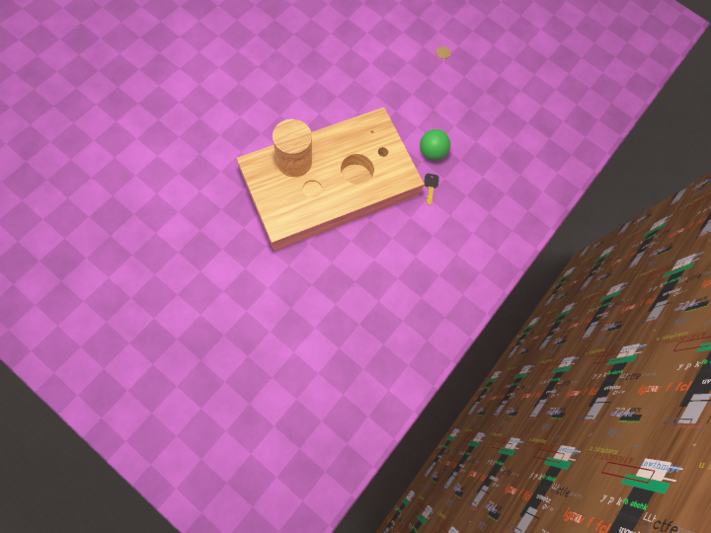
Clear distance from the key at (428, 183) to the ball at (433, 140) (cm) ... 1.8
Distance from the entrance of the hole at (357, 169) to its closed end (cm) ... 2.9
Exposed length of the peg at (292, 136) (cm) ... 6.1
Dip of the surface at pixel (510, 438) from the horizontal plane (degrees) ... 90
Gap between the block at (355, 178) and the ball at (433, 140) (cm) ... 2.5
